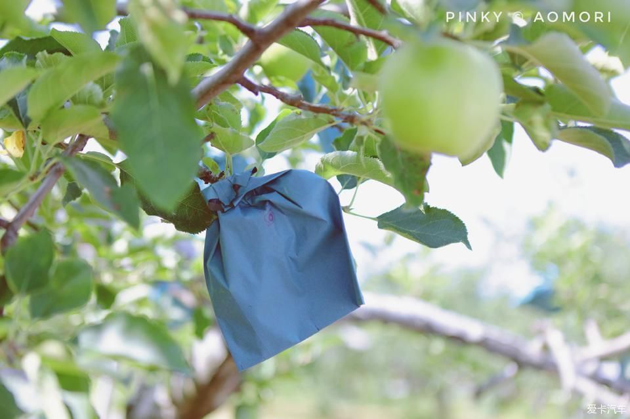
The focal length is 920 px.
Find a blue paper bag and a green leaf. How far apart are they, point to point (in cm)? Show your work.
Blue paper bag: at (275, 262), depth ~ 73.4 cm
Green leaf: at (157, 130), depth ~ 55.1 cm
Gap in the image plane ~ 10.9 cm
Depth gap = 73.4 - 55.1 = 18.3 cm
Total distance = sqrt(gap in the image plane**2 + depth gap**2) = sqrt(10.9**2 + 18.3**2) = 21.3 cm
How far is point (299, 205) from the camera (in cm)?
74.6
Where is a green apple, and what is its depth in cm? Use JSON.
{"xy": [440, 97], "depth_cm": 53.4}
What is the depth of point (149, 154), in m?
0.55
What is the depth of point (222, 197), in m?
0.76
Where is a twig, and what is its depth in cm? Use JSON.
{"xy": [306, 105], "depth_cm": 73.1}
